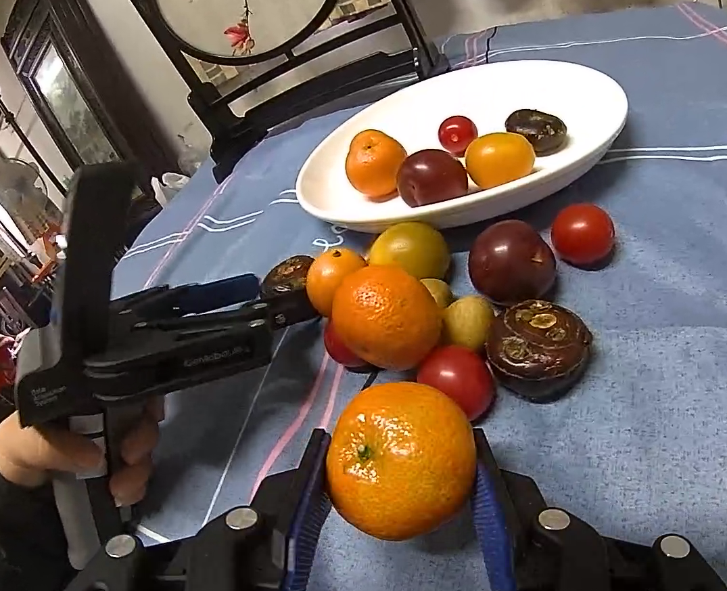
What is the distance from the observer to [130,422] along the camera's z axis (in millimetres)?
175

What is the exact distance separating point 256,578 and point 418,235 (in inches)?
6.76

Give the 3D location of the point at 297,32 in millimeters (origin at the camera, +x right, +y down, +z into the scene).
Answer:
(-93, -348, 469)

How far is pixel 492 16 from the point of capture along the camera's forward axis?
909mm

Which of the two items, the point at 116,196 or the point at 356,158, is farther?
the point at 356,158

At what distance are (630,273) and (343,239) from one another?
19.0 cm

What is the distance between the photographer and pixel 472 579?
0.357 ft

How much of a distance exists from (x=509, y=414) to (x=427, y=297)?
55mm

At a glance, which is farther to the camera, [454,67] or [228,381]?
[454,67]

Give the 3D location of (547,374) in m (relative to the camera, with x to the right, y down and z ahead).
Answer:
(0.064, 0.027, 0.133)

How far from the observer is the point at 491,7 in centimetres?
89.0

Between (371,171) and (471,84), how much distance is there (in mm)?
169

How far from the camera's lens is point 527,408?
0.476 ft

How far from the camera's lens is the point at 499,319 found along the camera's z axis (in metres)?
0.16

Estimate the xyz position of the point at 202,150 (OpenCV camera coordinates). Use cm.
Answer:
(-68.8, -62.2, 161.1)

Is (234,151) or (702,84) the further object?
(234,151)

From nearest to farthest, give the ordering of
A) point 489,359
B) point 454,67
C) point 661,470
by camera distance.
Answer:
point 661,470, point 489,359, point 454,67

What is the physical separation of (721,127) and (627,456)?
25.4 centimetres

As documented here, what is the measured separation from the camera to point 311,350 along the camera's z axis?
9.00 inches

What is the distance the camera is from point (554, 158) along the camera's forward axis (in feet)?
0.80

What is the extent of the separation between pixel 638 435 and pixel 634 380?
0.89 inches

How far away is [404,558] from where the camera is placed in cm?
12.4

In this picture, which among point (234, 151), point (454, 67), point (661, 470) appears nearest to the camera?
point (661, 470)
